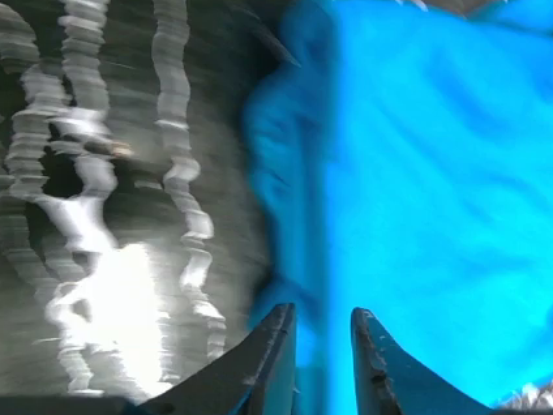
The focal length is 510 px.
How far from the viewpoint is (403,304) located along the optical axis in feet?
0.73

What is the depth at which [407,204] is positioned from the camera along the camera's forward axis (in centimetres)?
20.8

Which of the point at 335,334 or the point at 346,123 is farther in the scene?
the point at 335,334

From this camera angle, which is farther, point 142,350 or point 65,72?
point 142,350

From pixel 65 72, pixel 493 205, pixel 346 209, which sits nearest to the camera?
pixel 65 72

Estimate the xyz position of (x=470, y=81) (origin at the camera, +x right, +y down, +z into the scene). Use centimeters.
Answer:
(8.0, -5.2, 20.7)

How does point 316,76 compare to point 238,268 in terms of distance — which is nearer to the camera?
point 316,76

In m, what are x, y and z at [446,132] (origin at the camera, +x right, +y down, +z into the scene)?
(0.072, -0.032, 0.212)

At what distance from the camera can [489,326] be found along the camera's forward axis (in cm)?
26.0

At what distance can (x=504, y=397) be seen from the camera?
28.5 centimetres

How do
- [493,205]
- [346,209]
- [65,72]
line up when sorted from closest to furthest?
1. [65,72]
2. [346,209]
3. [493,205]

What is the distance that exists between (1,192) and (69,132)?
27 millimetres

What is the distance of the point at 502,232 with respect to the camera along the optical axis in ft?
0.80

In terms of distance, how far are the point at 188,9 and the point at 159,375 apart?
0.14 meters

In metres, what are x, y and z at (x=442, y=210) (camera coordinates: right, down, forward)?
(0.074, 0.001, 0.220)

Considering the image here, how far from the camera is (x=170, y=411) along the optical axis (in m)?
0.07

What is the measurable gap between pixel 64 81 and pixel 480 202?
176 millimetres

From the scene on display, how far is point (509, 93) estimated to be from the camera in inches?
8.50

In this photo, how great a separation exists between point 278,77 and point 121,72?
56mm

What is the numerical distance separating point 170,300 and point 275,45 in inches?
4.11

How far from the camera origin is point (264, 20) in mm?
190

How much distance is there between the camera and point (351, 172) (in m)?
0.19
